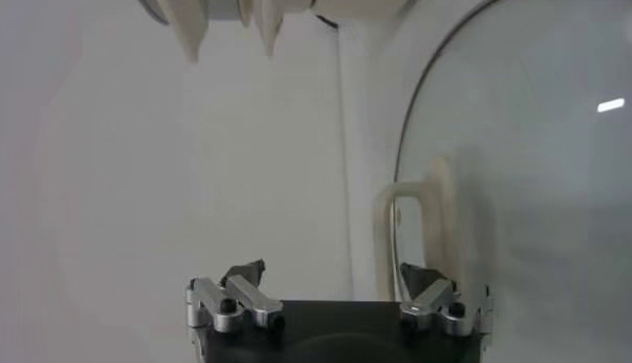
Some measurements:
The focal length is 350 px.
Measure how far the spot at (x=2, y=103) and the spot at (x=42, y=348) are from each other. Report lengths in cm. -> 37.6 cm
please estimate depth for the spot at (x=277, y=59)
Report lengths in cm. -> 58.2 cm
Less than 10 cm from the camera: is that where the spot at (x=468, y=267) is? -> no
